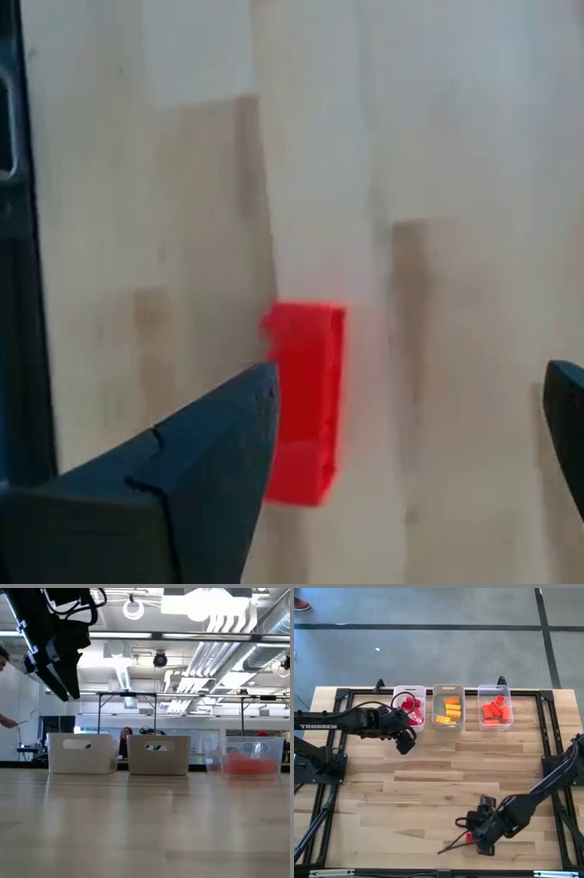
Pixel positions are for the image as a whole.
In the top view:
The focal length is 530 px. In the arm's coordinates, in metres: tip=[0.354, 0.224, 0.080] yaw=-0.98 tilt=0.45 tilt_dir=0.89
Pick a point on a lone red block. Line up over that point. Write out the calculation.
Lone red block: pixel (307, 401)
Where the gripper would land: (427, 360)
Offset right in the picture ~ -0.036 m
Offset up in the picture ~ -0.012 m
Picture right, in the arm's axes = (cos(yaw), sin(yaw)) = (cos(-0.98), sin(-0.98)) = (0.557, -0.830)
Picture up, in the arm's axes = (-sin(yaw), cos(yaw)) = (0.830, 0.557)
Move = offset right * picture right + offset up * picture up = -0.036 * (0.557, -0.830) + (-0.012) * (0.830, 0.557) = (-0.030, 0.023) m
New position = tip + move = (0.354, 0.224) + (-0.030, 0.023) = (0.324, 0.247) m
Length of the move = sqrt((-0.030)**2 + 0.023**2) = 0.038 m
Already lined up (within 0.02 m)? 0.038 >= 0.02, so no
